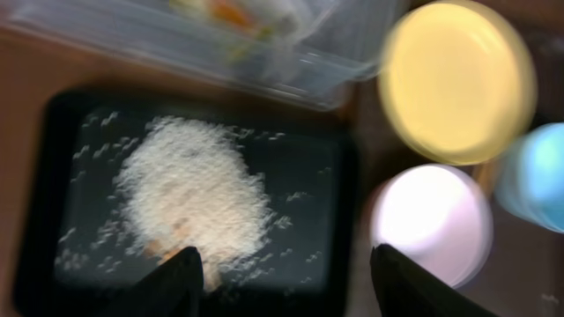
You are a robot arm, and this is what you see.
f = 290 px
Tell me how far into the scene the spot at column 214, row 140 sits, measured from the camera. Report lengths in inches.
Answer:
11.0 inches
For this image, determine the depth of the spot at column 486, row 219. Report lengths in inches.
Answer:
13.1 inches
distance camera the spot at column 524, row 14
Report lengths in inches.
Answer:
14.1 inches
